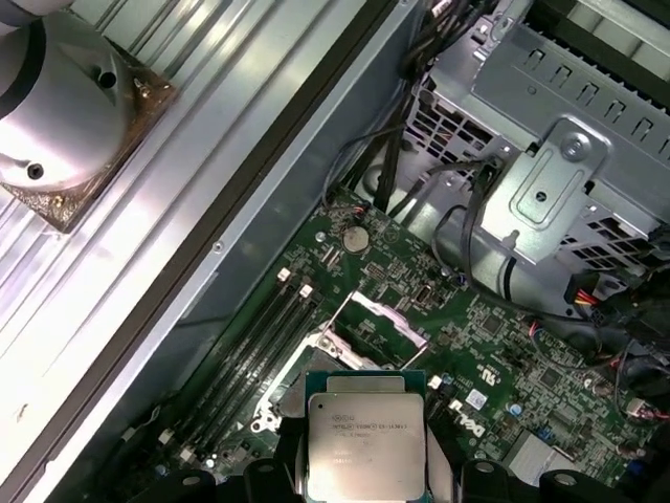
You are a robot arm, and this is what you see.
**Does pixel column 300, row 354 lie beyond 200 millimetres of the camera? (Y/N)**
Y.

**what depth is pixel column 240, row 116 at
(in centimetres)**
~36.1 centimetres.

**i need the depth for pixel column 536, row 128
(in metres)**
~0.246 metres.

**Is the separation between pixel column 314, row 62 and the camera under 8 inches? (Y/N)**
N.

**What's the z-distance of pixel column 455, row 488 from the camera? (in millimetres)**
~106 millimetres.

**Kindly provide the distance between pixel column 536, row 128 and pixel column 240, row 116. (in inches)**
~9.4 inches.

